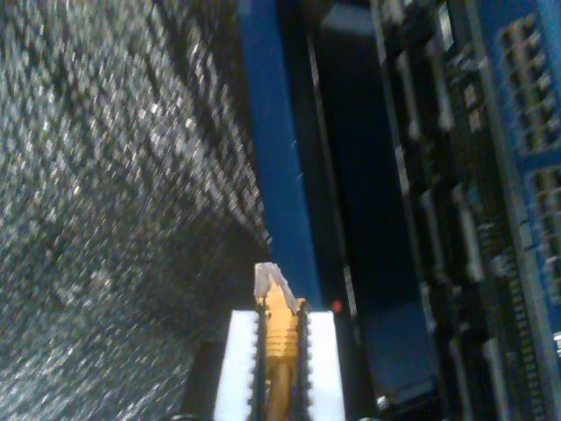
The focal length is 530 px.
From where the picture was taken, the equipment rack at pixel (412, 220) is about 41.4 cm away.
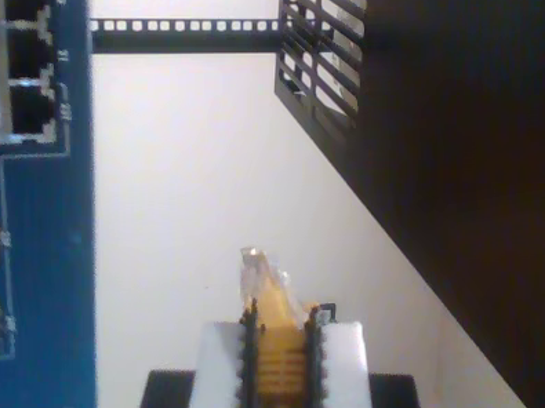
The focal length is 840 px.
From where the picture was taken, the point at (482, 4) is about 32.2 cm away.
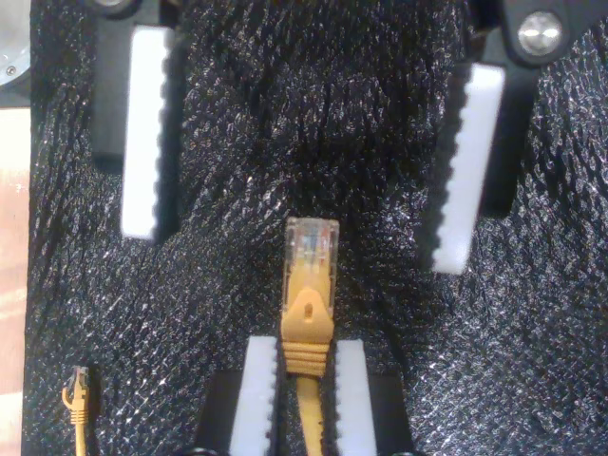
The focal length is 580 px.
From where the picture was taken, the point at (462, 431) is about 19.9 cm away.
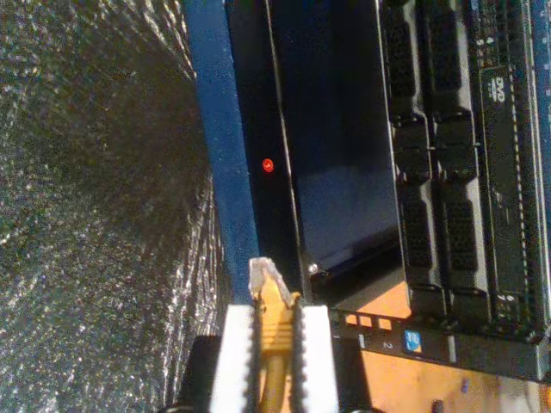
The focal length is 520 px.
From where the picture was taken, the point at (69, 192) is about 27.6 cm away.
